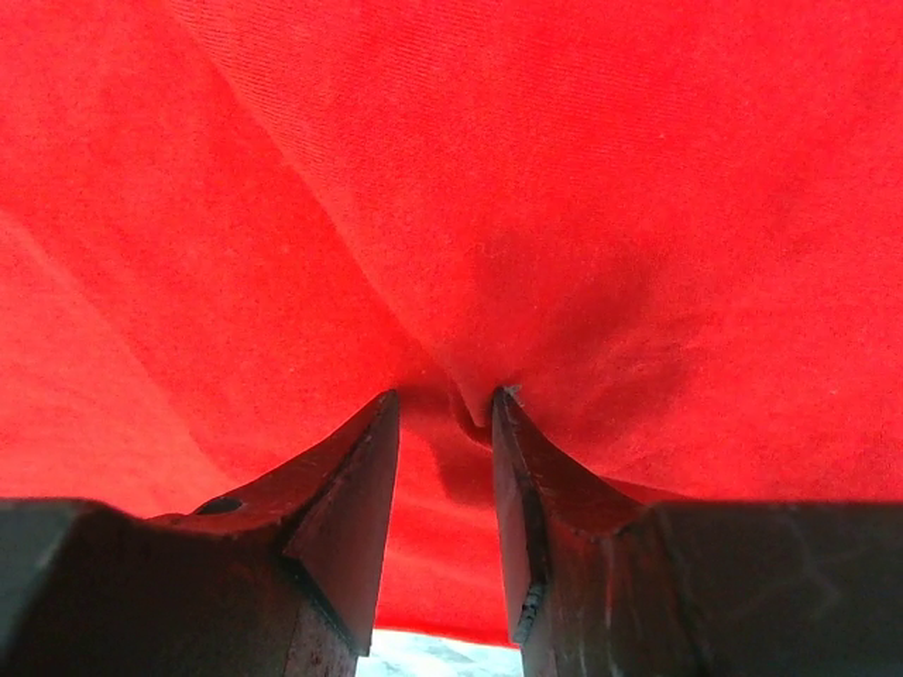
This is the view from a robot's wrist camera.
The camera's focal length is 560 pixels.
Prompt: left shift needed to align gripper with the red fabric located at <284, 210>? (Y/N)
Response: Y

Prompt: How far ahead of the fingertips, in the direction they point, is the red fabric located at <284, 210>?
Response: 0.8 inches

